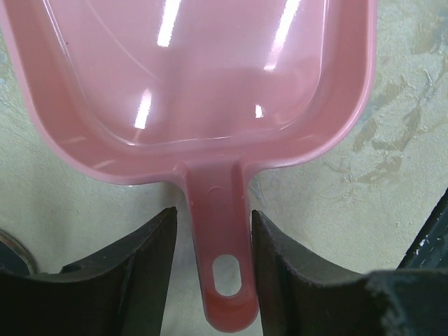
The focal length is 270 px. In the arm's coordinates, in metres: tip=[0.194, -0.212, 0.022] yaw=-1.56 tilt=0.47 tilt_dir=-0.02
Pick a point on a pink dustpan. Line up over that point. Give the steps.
Pink dustpan: pixel (198, 94)
Where the gripper would land: (213, 215)
Error right in the picture ≈ -0.007 m
Error up in the picture ≈ 0.062 m
Picture right, in the arm's axes = (cos(yaw), sin(yaw)) = (cos(-1.56), sin(-1.56)) = (0.011, -1.000)
Picture up, in the arm's axes = (-sin(yaw), cos(yaw)) = (1.000, 0.011)
Move = error right · picture right + error up · picture up = -0.007 · (0.011, -1.000) + 0.062 · (1.000, 0.011) = (0.062, 0.008) m
Goal = tip + move = (0.194, -0.212) + (0.062, 0.008) = (0.256, -0.204) m
Distance to move = √(0.062² + 0.008²) = 0.063 m
Lined up already (within 0.02 m)? 0.063 ≥ 0.02, so no
